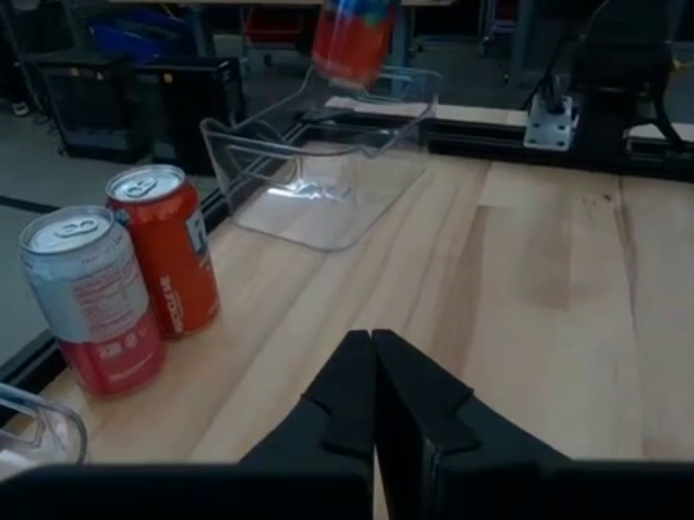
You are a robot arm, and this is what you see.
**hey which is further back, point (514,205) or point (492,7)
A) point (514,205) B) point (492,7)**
B)

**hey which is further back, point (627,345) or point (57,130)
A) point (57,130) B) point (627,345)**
A)

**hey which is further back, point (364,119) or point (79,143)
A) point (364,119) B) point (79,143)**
B)

